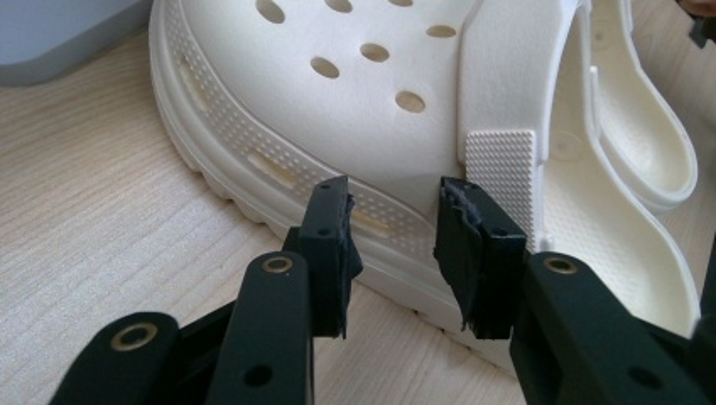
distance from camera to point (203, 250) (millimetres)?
140 mm
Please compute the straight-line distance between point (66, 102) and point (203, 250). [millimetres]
77 mm
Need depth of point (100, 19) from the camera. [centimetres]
14.2 cm
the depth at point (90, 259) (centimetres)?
12.5 cm
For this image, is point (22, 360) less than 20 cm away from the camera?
yes
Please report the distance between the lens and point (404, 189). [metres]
0.110 m
